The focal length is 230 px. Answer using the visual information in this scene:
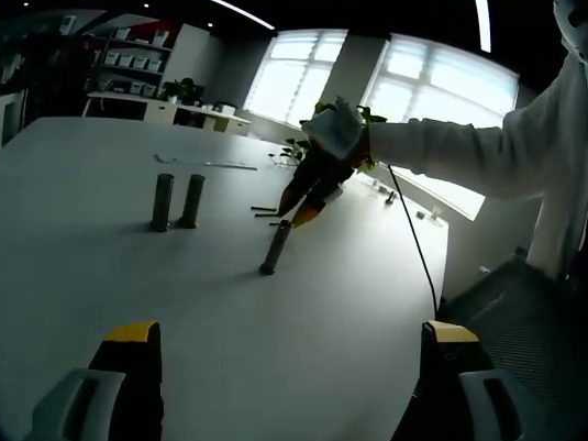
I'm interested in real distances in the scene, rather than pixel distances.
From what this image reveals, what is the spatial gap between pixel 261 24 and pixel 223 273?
16.971 feet

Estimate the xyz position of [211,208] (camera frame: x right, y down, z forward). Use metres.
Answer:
(-0.126, -0.019, 0.341)

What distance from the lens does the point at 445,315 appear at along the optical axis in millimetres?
308

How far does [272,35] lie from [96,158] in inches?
186.13

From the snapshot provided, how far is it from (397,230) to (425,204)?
182.9 centimetres

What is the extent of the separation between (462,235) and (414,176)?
0.809m

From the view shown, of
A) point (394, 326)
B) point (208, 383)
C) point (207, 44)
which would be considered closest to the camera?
point (208, 383)

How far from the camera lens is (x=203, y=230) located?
28.0 cm

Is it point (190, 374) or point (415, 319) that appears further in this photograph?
point (415, 319)

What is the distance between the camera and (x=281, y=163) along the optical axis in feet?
2.903

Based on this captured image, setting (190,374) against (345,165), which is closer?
(190,374)

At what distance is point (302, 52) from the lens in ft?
10.325

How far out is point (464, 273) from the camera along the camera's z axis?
1.879m

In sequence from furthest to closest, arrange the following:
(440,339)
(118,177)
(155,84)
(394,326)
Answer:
(155,84)
(118,177)
(394,326)
(440,339)

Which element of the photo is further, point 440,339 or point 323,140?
point 323,140

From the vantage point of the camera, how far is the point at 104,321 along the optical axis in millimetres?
115

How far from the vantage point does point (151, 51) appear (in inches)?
127.34

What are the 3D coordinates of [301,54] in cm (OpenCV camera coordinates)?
(15.3, -276.5, 316.9)

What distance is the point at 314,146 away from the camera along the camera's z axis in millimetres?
351

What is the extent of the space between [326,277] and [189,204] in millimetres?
195

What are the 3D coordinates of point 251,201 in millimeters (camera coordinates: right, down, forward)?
(-79, -35, 423)

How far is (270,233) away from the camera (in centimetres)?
34.3

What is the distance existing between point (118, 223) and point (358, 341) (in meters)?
0.294
